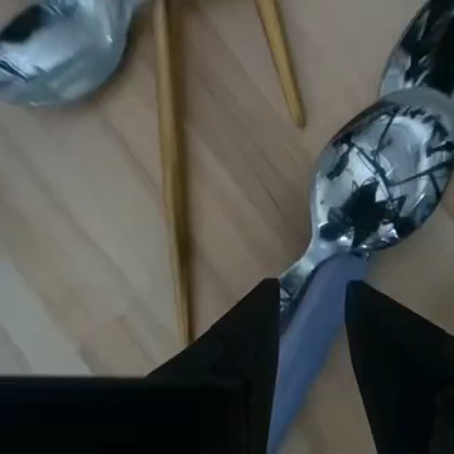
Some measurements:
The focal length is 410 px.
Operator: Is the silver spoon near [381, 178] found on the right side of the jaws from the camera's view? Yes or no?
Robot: Yes
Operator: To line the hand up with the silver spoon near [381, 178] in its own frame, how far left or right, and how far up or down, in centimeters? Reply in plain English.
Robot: To center the silver spoon near [381, 178] on the tool axis, the gripper moves 1.5 centimeters to the right and 3.2 centimeters up.
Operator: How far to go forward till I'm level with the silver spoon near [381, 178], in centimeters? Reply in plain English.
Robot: Measured along the approach axis, the fingertips are short of the silver spoon near [381, 178] by 0.6 centimeters.
